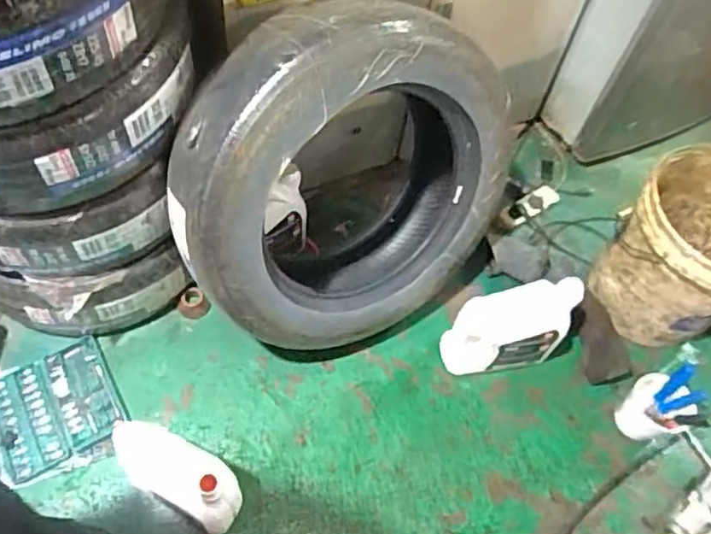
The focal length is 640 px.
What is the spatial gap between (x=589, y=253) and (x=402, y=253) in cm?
48.9

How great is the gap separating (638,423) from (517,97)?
0.882 m

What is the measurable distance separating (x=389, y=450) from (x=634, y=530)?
0.488 metres

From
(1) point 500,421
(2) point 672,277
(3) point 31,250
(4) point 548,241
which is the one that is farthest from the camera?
(4) point 548,241

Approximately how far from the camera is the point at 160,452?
1.096 m

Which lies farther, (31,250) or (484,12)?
(484,12)

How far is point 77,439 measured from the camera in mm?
1329

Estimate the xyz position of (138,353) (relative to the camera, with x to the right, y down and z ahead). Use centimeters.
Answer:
(-50.3, 19.9, 145.6)

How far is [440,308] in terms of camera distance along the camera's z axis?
1567mm

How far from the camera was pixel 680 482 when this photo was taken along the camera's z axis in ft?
4.560

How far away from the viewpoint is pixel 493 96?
1.187 meters

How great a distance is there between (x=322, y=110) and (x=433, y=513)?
2.802 feet

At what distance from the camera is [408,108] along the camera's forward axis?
154.2 cm

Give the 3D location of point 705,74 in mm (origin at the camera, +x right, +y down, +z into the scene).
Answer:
(909, -506, 1771)

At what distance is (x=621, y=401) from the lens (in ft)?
4.794

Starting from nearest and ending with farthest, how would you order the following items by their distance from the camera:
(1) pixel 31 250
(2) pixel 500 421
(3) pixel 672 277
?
(1) pixel 31 250
(3) pixel 672 277
(2) pixel 500 421

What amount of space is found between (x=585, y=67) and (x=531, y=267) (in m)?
0.532

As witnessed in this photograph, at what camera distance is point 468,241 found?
1449 millimetres

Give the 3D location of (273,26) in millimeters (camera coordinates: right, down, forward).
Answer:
(-143, -414, 1087)

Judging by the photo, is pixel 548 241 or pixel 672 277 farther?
pixel 548 241

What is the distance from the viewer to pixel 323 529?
1335mm

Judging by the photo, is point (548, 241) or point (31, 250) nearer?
point (31, 250)

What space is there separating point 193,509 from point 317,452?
362 millimetres
